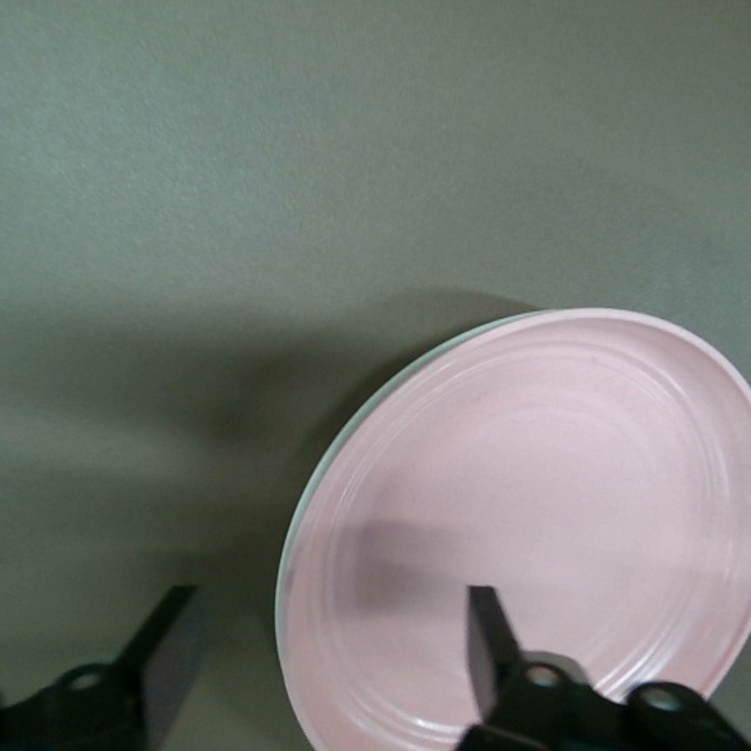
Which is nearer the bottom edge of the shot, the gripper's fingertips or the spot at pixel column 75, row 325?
the gripper's fingertips

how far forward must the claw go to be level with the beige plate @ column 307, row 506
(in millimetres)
around 36 millimetres

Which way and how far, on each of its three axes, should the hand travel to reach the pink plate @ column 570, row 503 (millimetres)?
right: 89 millimetres, up: 8 millimetres and forward: 77 millimetres

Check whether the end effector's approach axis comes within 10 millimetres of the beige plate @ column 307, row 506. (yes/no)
no

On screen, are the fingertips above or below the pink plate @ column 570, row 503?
below

